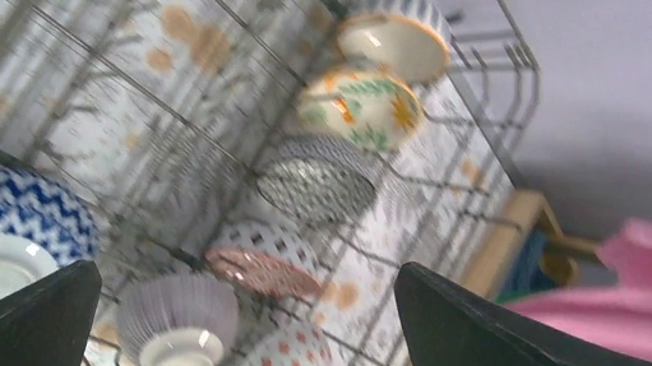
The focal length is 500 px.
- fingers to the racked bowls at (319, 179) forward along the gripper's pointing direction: 26.0 centimeters.
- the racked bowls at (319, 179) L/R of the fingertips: Right.
